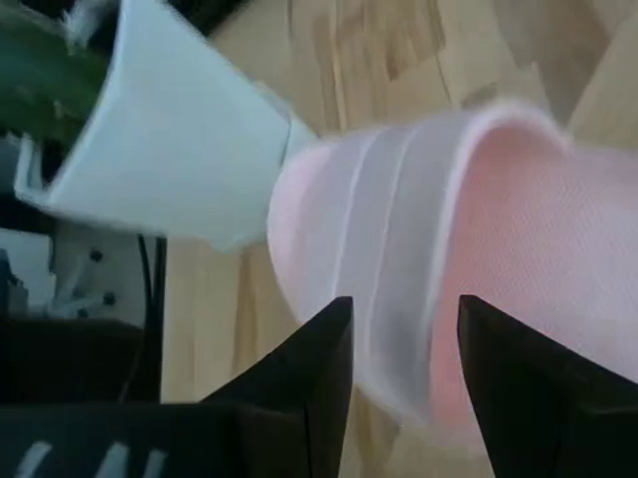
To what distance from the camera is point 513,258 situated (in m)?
0.143

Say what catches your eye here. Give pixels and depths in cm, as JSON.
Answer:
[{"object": "plant", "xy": [3, 73], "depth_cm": 21.9}]

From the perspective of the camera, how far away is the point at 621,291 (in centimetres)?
12.3

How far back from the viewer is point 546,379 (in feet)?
0.199

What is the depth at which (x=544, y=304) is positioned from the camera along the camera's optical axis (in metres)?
0.136

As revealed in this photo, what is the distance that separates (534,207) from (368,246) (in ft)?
0.196

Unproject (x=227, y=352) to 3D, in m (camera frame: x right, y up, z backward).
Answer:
(-0.067, -0.085, -0.332)

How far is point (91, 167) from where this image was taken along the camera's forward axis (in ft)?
0.718

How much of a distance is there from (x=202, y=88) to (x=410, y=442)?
21.5 centimetres

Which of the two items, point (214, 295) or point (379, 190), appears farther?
point (214, 295)

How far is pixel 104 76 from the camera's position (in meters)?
0.240

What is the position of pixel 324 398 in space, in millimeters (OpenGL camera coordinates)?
(1, -25, -68)

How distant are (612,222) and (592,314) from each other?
3.0 cm

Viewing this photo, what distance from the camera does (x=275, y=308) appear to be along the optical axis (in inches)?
11.83

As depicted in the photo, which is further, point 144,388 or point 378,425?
point 144,388

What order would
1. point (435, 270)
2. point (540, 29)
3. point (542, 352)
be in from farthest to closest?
point (540, 29) > point (435, 270) > point (542, 352)

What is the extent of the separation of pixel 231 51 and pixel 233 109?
0.196 meters

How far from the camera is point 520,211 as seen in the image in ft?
0.472
